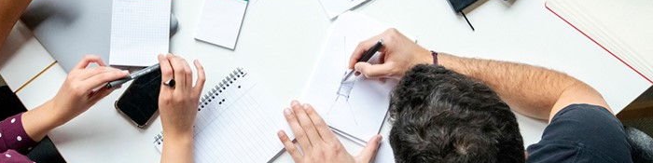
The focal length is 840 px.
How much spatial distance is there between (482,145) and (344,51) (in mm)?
442

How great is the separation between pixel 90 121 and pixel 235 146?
0.27 metres

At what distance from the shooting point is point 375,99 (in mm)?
1555

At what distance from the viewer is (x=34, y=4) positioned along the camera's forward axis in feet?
4.96

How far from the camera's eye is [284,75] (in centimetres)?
154

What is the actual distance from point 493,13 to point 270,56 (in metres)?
0.43

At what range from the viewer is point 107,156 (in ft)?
4.95

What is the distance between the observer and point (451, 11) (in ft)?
5.24

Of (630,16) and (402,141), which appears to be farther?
(630,16)

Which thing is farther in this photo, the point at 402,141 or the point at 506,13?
the point at 506,13

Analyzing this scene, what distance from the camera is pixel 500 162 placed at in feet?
3.91

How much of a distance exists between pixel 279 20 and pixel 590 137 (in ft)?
1.88

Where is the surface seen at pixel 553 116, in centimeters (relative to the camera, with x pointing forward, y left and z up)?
(153, -40, -6)

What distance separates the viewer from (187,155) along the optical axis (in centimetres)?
147

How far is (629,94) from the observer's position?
160 cm

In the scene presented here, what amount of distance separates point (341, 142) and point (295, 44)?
20 cm

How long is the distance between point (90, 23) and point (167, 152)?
0.93ft

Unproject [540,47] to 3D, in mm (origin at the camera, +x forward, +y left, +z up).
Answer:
(1602, -393, 63)

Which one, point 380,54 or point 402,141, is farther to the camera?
point 380,54

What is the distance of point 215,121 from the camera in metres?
1.52

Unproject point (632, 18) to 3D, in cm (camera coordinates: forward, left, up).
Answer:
(159, -56, 12)
